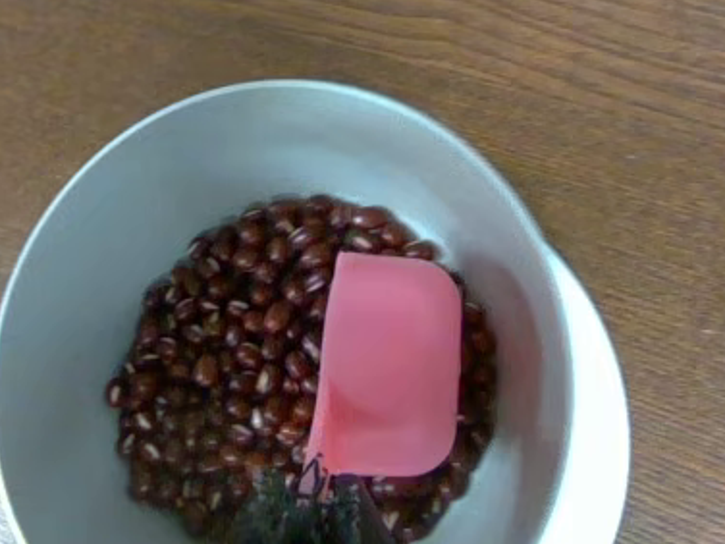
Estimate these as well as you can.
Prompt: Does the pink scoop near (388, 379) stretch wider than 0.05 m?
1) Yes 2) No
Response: 2

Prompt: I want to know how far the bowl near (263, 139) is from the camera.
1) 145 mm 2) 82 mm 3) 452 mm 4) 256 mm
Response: 1

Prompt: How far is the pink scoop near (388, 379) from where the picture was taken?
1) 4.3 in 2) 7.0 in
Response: 1

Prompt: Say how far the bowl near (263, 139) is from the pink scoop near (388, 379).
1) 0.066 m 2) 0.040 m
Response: 1

